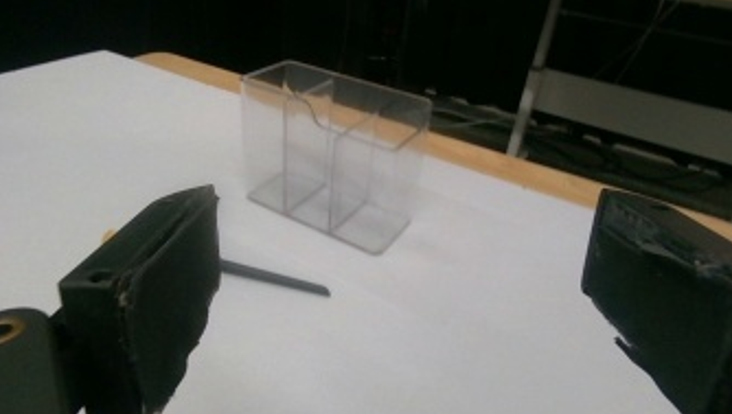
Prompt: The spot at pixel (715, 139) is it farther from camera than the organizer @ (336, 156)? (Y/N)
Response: Y

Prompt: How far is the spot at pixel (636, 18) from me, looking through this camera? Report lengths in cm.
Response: About 158.8 cm.

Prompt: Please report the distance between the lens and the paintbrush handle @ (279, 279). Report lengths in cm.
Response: Around 31.0 cm.

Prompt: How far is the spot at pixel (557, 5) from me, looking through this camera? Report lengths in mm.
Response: Roughly 1429 mm from the viewpoint.

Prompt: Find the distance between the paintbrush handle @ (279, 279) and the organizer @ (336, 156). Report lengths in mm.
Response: Around 88 mm, point to point.

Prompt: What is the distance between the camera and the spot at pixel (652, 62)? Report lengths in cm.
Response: It's roughly 162.5 cm from the lens.

